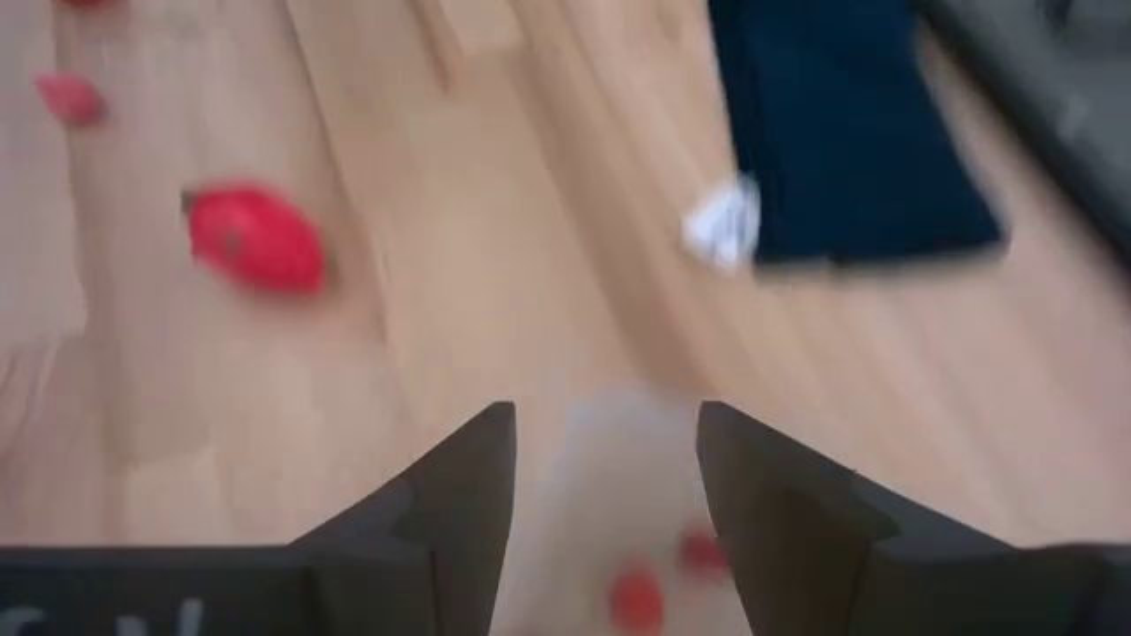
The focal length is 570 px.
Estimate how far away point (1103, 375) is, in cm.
29.9
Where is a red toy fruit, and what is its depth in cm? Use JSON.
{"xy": [633, 594], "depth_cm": 24.9}
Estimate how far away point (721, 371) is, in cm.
28.9
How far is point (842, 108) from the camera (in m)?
0.34
